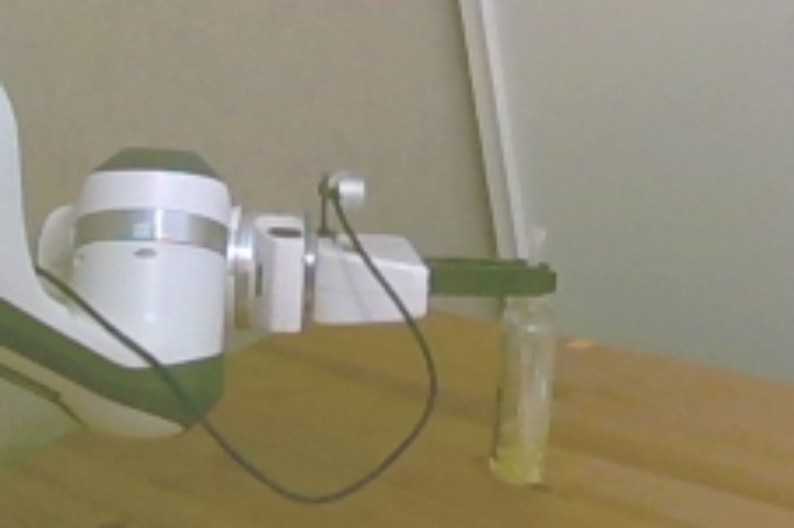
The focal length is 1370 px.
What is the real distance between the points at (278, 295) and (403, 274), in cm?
8.4
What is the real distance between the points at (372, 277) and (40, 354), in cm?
22.5
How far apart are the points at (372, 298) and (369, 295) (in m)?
0.003
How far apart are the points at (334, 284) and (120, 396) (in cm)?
15.7
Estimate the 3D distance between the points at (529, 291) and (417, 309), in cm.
12.0
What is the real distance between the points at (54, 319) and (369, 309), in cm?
21.6
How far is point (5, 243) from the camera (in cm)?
69.9
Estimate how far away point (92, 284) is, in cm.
83.1
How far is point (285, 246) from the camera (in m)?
0.898
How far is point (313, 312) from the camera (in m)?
0.904
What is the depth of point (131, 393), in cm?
79.3
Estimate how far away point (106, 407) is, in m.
0.802
